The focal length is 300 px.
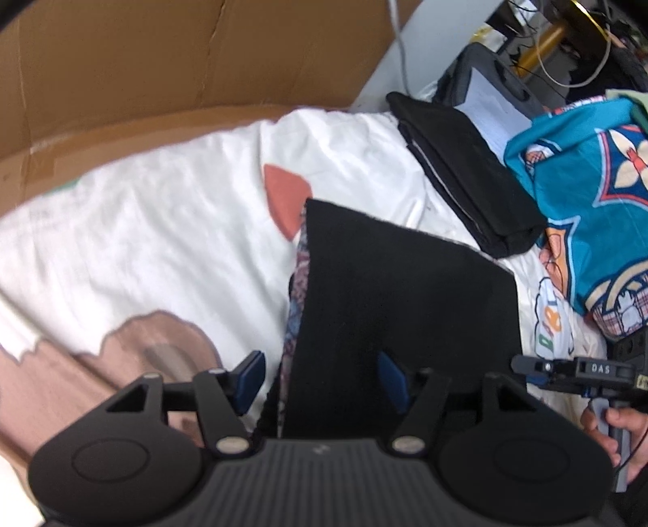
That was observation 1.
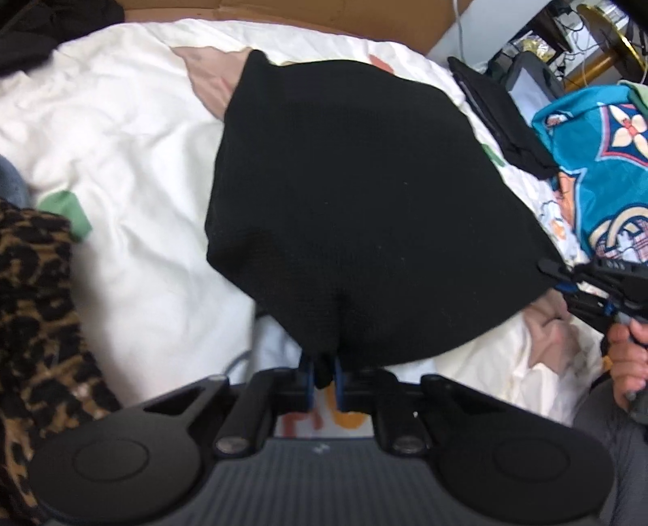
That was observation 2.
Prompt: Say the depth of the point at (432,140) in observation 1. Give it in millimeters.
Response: 367 mm, roughly.

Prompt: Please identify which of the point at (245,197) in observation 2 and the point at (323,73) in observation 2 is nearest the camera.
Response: The closer one is the point at (245,197) in observation 2.

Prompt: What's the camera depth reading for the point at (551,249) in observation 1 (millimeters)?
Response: That's 438 mm.

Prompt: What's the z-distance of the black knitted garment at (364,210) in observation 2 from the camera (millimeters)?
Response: Its depth is about 196 mm.

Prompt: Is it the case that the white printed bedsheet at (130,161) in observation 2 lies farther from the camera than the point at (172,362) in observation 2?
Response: yes

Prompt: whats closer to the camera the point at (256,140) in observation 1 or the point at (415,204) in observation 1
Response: That's the point at (256,140) in observation 1.

